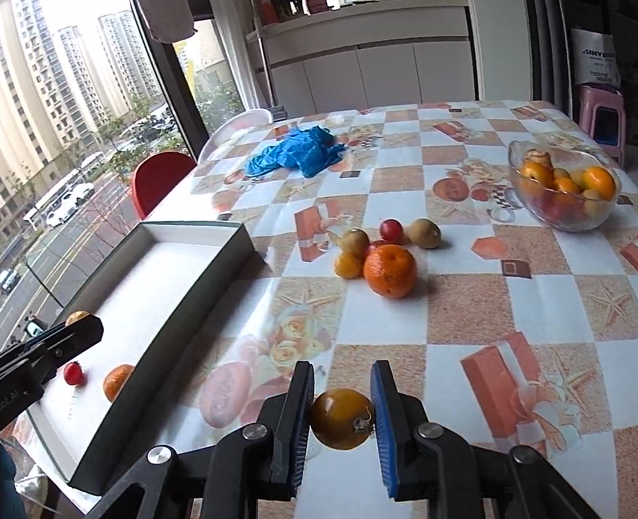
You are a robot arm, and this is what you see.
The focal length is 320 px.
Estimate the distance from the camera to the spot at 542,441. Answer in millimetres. Maybe 123 mm.
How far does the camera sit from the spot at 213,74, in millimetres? That's 1587 mm.
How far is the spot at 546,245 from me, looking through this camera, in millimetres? About 230 mm from the camera.
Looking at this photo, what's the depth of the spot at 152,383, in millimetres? The depth is 217 mm.
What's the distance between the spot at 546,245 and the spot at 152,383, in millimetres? They're about 357 mm apart.
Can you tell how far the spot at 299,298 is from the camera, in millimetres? 259 mm, roughly.
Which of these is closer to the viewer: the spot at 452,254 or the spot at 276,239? the spot at 452,254
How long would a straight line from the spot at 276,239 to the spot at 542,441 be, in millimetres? That's roughly 297 mm.
